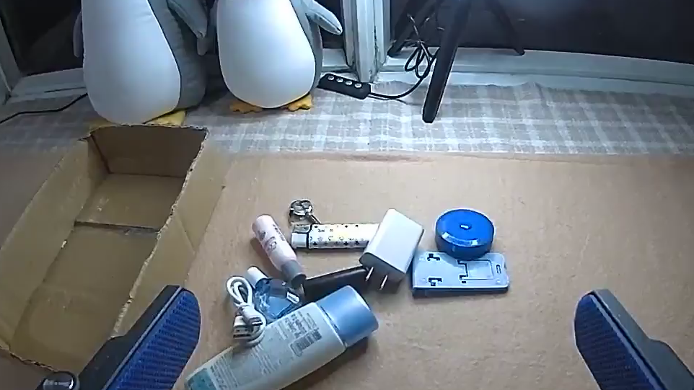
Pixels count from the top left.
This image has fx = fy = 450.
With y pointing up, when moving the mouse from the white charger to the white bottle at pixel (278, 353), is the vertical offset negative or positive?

negative

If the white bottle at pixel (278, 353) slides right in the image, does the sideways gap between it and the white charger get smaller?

yes

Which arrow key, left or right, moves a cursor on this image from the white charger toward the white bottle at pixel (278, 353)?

left

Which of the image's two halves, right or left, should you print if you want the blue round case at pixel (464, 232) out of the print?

left

